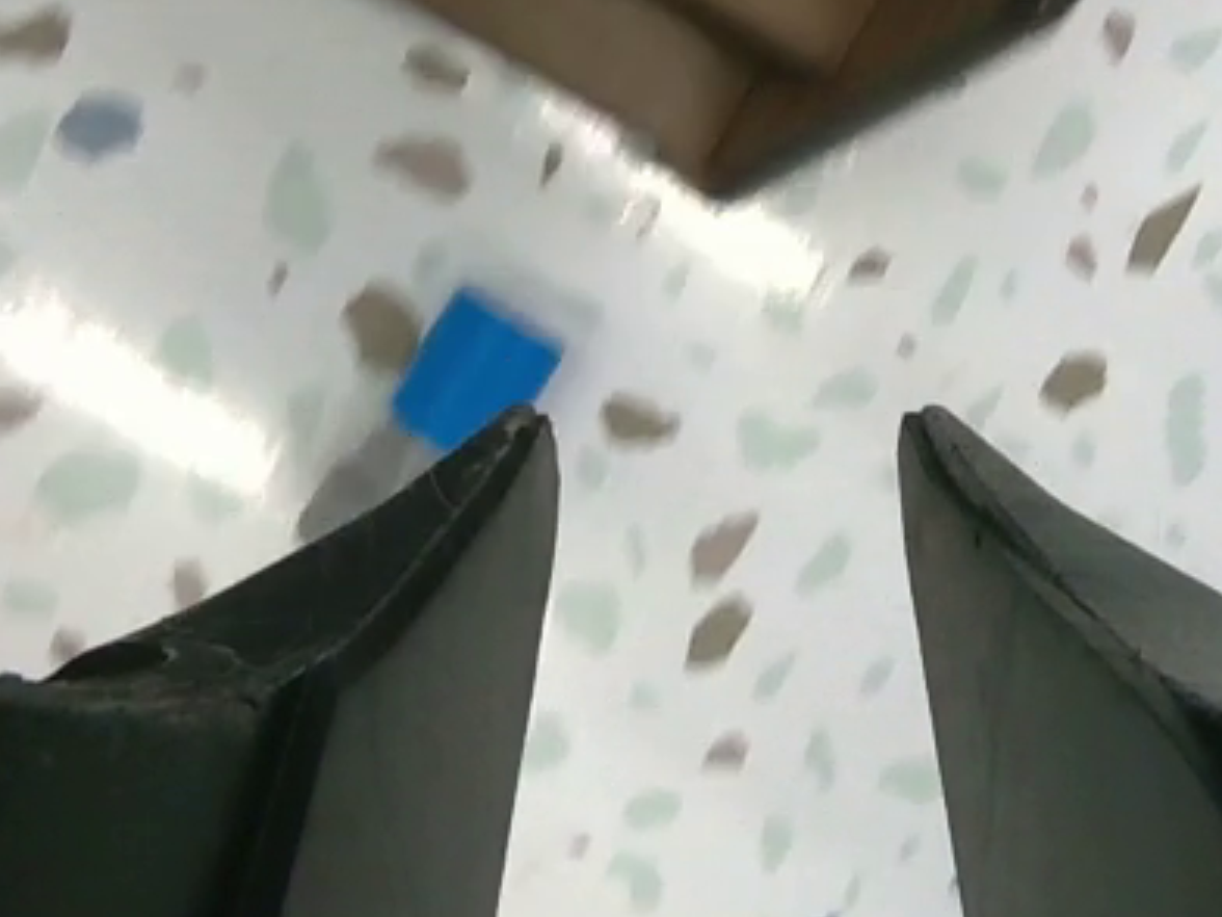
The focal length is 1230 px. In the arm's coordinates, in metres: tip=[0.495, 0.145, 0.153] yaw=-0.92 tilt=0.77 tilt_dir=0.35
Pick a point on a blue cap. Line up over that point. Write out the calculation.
Blue cap: pixel (484, 363)
Spot straight below the gripper: (561, 270)
Offset right in the image ≈ -0.018 m
Offset up in the image ≈ -0.017 m
Image right, in the arm's axes = (cos(yaw), sin(yaw)) = (cos(-0.92), sin(-0.92)) = (0.606, -0.796)
Image up, in the arm's axes = (-sin(yaw), cos(yaw)) = (0.796, 0.606)
Move = offset right × image right + offset up × image up = -0.018 × (0.606, -0.796) + (-0.017) × (0.796, 0.606) = (-0.024, 0.004) m
Goal = tip + move = (0.495, 0.145) + (-0.024, 0.004) = (0.471, 0.149) m
Length of the move = √((-0.024)² + 0.004²) = 0.024 m
Lined up before moving (within 0.02 m)? 0.024 ≥ 0.02, so no
